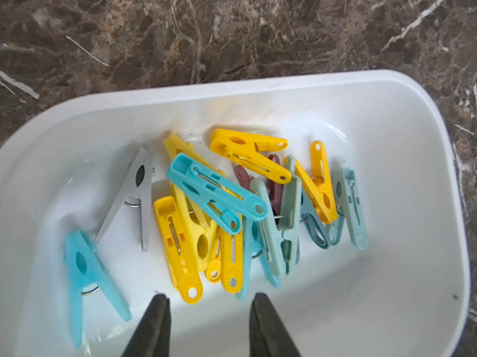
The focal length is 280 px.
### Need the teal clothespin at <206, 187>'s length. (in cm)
5.2 centimetres

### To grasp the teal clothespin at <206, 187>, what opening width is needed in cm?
2.2 centimetres

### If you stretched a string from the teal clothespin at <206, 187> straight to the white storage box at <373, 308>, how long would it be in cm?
15.8 centimetres

